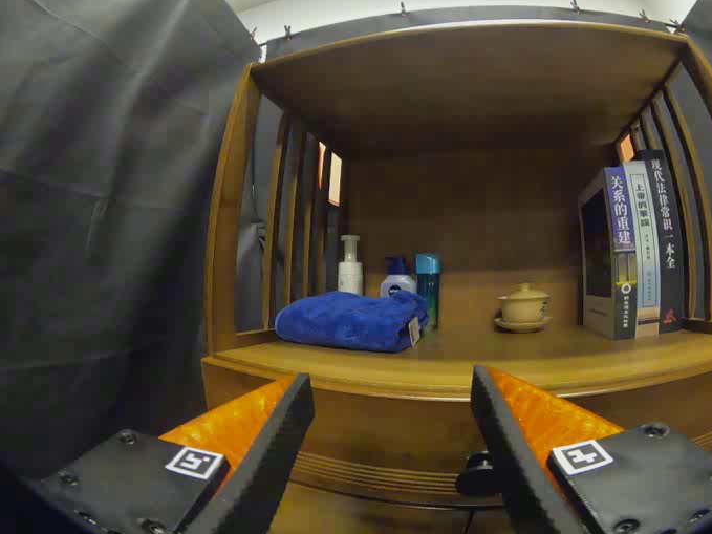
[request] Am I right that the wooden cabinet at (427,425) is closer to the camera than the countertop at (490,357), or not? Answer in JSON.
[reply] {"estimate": true}
